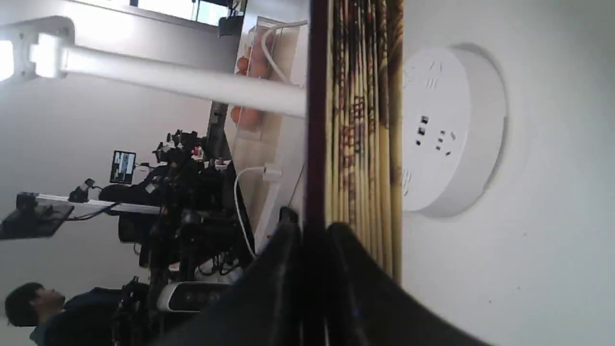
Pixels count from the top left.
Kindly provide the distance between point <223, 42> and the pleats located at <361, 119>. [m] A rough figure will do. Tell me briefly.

Roughly 4.1 metres in a straight line.

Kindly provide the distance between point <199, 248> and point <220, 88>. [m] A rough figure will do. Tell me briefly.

Roughly 1.0 metres in a straight line.

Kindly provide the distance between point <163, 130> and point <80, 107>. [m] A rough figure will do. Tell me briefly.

Roughly 0.6 metres in a straight line.

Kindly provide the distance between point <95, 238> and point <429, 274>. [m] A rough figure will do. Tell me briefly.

Roughly 3.7 metres in a straight line.

